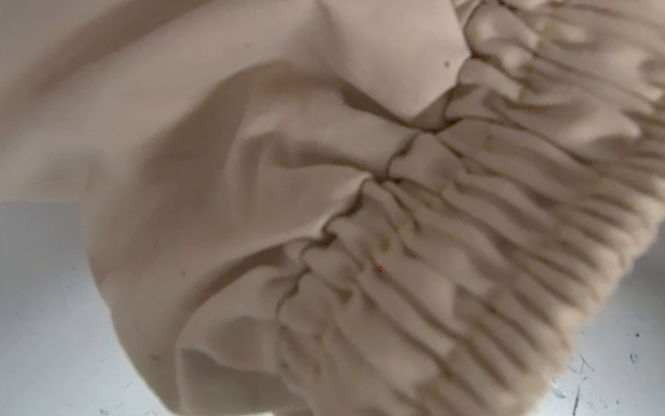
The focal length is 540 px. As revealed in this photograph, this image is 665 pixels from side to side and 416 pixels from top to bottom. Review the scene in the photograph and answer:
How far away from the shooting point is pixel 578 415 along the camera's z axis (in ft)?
0.778

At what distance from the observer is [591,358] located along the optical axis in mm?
239

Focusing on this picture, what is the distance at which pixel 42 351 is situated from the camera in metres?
0.245

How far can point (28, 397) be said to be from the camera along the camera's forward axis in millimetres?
244

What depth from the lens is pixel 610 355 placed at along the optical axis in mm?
239

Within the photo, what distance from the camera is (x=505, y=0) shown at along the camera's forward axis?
0.075 m

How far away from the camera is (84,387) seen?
24.3cm

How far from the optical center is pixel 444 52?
78 mm
